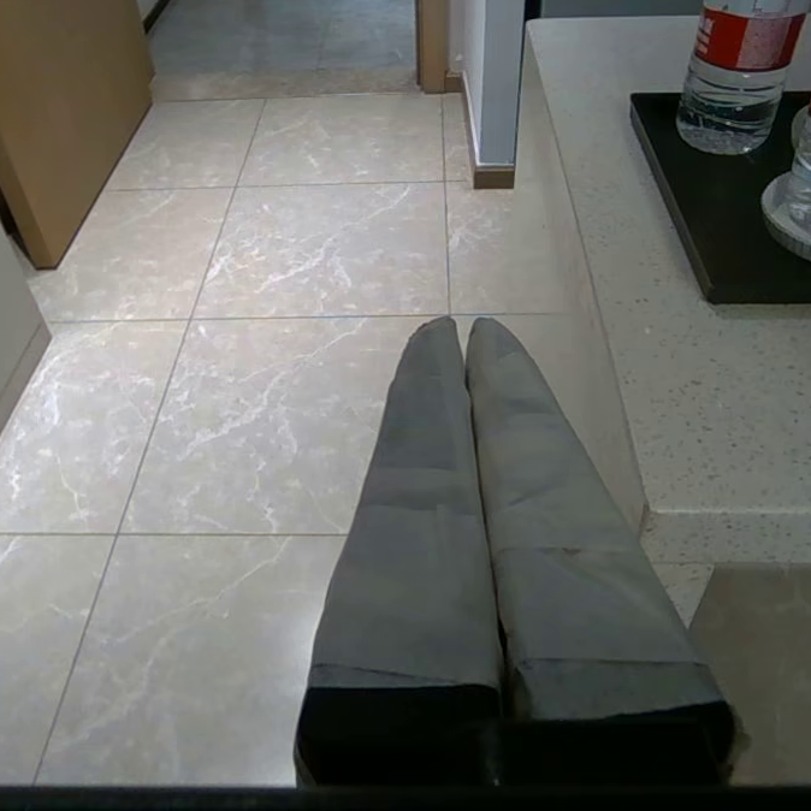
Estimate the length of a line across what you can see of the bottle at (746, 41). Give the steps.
Actual size ≈ 6.3 cm
Opposite edges: (699, 27), (792, 56)
Size in the image = √((792 − 699)² + (56 − 27)²) = 97 px
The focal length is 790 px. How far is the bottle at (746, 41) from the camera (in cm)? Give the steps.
Depth = focal length × actual size / size in the image = 790 × 6.3 / 97 = 51.3 cm
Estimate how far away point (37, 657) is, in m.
1.223
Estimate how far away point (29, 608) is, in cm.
128.9
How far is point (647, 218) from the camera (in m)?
0.514
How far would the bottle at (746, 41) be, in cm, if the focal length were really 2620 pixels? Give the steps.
Depth = focal length × actual size / size in the image = 2620 × 6.3 / 97 = 170.2 cm
